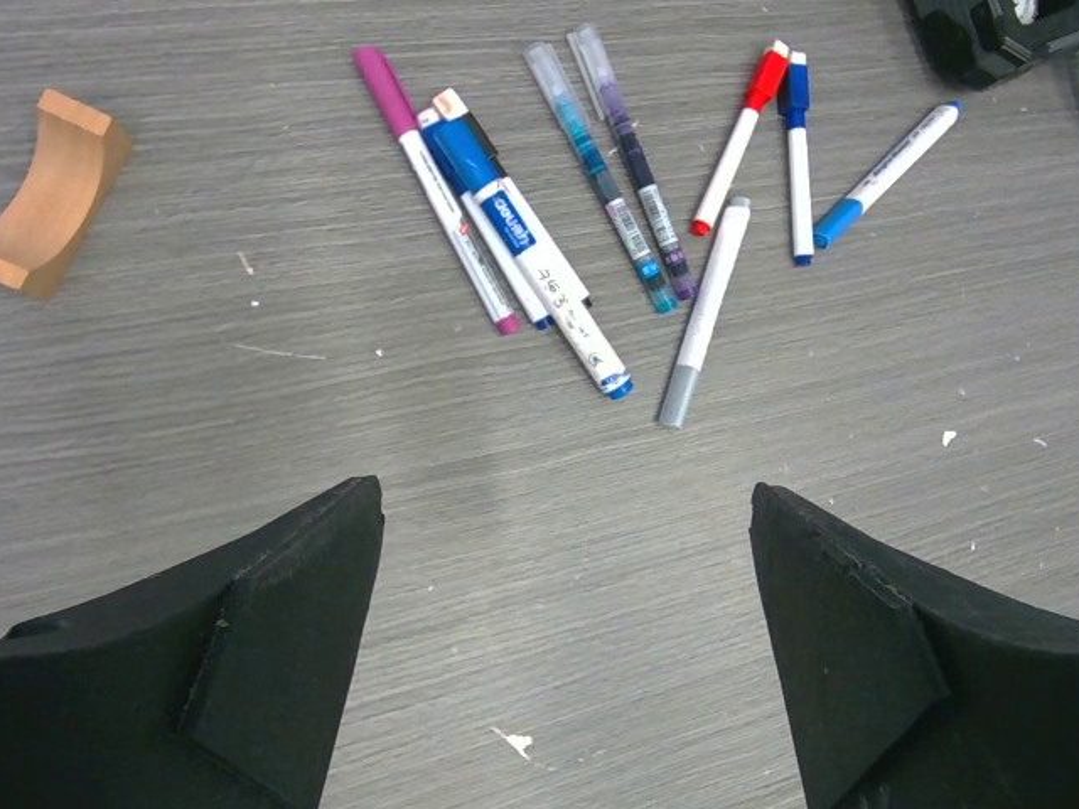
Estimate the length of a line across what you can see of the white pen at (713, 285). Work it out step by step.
Physical size ~ 12.2 cm
Edges: (668, 427), (742, 197)
Size in the image = sqrt((742 - 668)**2 + (427 - 197)**2) = 242 px
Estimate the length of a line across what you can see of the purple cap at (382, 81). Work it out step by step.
Physical size ~ 4.2 cm
Edges: (363, 46), (409, 130)
Size in the image = sqrt((409 - 363)**2 + (130 - 46)**2) = 96 px
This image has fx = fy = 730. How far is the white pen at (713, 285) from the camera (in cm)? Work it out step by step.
Depth = focal length * physical size / size in the image = 730 * 12.2 / 242 = 36.8 cm
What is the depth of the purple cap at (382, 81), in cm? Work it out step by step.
Depth = focal length * physical size / size in the image = 730 * 4.2 / 96 = 31.9 cm
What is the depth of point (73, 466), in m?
0.291
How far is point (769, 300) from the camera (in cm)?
37.8
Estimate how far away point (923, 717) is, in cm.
7.6
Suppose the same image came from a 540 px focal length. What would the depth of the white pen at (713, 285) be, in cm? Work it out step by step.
Depth = focal length * physical size / size in the image = 540 * 12.2 / 242 = 27.2 cm
